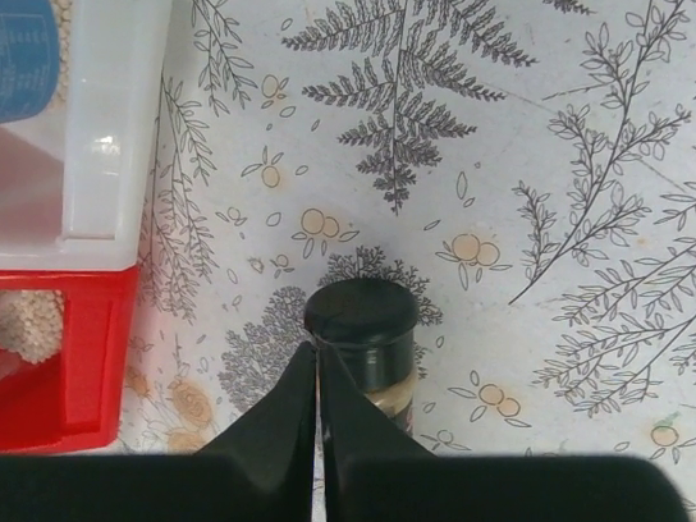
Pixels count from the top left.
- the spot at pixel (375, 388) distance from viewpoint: 7.2 inches
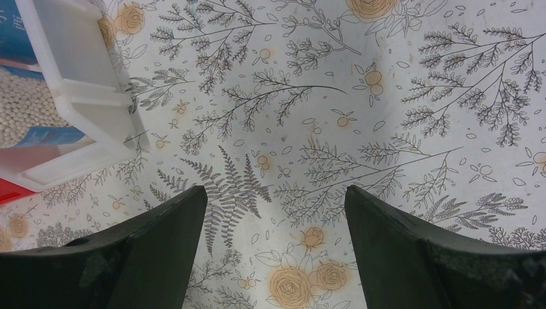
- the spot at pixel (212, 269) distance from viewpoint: 11.1 inches
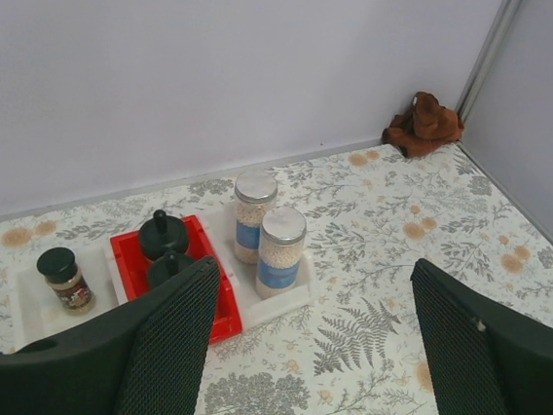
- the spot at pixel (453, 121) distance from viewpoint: 34.8 inches
